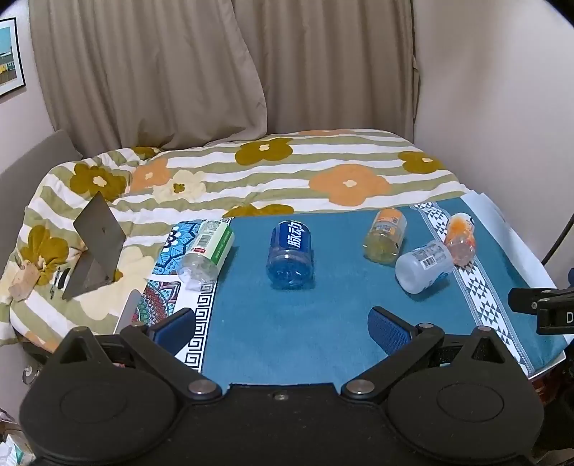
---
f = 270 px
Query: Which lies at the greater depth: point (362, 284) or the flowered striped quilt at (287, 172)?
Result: the flowered striped quilt at (287, 172)
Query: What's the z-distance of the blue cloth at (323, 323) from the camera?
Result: 347mm
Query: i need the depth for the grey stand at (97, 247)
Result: 640mm
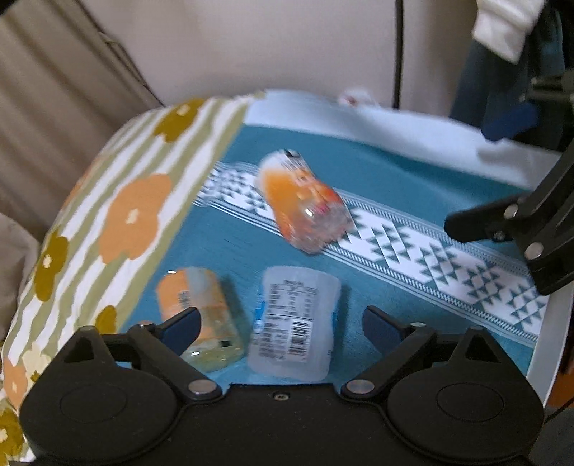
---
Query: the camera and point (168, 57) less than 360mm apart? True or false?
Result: false
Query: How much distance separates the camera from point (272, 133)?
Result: 337mm
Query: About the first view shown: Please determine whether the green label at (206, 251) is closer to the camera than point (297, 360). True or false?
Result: false
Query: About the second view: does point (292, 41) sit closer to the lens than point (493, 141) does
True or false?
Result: false
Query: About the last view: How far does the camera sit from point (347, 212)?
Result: 251mm
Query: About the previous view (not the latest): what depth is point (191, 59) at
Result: 1067mm
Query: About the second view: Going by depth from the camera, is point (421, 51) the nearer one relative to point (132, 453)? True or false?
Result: false
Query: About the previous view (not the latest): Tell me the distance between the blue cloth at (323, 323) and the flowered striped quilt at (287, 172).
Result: 783mm
